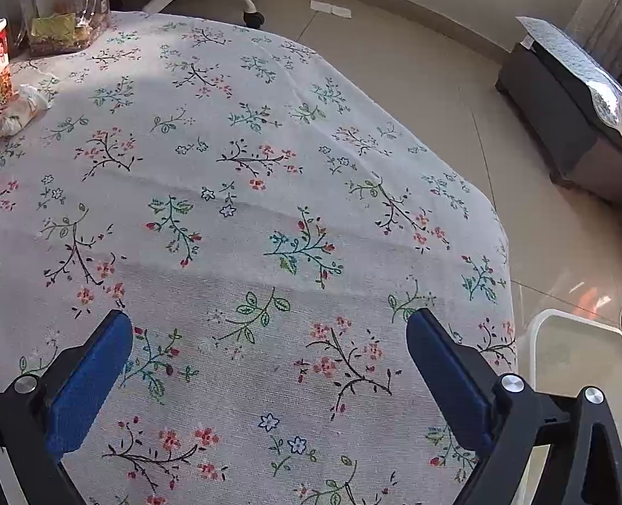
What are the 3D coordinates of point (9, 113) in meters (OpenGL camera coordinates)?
(-0.242, 0.107, -0.173)

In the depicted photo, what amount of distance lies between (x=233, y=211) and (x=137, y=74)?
184 mm

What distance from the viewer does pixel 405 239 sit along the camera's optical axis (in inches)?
8.71

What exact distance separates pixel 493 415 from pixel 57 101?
0.349m

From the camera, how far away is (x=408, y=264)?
211 mm

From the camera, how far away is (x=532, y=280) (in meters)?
0.620

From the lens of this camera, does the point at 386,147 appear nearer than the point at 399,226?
No

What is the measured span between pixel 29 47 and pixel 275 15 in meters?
0.927

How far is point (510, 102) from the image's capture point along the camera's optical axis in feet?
3.511

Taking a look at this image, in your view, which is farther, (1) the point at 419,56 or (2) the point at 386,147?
(1) the point at 419,56

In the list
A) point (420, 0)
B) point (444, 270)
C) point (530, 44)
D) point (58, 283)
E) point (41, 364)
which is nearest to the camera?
point (41, 364)

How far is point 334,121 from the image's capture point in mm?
301

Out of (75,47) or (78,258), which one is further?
(75,47)

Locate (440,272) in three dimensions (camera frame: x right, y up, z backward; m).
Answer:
(0.085, -0.014, -0.212)

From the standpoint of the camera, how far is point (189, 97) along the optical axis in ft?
0.817

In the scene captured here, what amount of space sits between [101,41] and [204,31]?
4.92 inches

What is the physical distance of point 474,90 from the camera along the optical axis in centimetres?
101.6

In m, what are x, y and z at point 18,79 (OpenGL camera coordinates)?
(-0.300, 0.175, -0.216)

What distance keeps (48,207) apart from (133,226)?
0.221 feet

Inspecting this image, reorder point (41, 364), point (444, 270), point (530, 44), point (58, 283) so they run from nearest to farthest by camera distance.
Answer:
point (41, 364) → point (58, 283) → point (444, 270) → point (530, 44)

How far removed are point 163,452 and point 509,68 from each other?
1.442m

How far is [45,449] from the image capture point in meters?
0.042

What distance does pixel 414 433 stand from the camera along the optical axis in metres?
0.158
